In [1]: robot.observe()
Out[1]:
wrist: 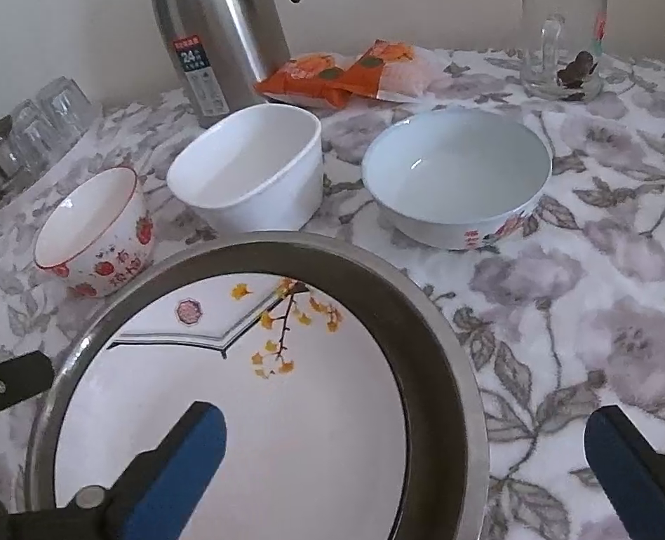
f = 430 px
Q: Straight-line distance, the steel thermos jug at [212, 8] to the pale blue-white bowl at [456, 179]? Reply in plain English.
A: Close to 29.5 cm.
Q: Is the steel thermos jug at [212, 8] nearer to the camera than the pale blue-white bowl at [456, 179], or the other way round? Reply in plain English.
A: Pretty sure it's the pale blue-white bowl.
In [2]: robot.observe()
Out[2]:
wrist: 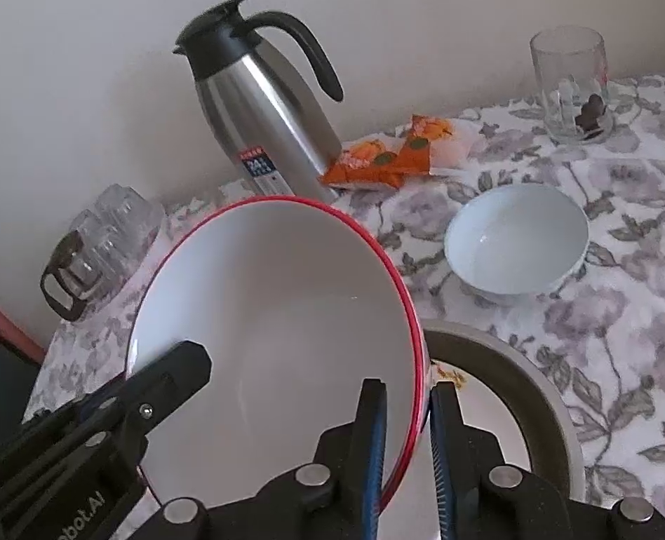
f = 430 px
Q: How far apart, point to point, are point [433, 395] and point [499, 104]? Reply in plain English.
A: I get 55.9 cm.
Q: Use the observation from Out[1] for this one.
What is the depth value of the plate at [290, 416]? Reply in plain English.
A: 19.5 cm from the camera.
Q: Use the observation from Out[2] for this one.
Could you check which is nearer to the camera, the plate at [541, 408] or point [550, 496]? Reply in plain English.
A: Point [550, 496] is closer to the camera.
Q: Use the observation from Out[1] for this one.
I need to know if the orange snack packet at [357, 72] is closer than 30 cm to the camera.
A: No
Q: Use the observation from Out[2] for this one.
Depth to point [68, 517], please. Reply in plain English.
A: 7.0 cm, roughly.
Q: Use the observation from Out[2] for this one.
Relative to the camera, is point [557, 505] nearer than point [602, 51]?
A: Yes
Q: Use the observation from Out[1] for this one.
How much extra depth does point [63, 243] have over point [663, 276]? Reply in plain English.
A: My estimate is 13.6 cm.
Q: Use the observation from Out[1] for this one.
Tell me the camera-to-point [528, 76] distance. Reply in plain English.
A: Close to 36.0 cm.
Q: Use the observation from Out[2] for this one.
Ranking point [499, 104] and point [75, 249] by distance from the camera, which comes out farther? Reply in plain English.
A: Point [75, 249], I'd say.
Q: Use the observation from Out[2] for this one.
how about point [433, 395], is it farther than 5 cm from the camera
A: Yes
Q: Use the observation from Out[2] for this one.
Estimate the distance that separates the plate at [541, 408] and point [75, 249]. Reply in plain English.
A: They're about 72.2 cm apart.
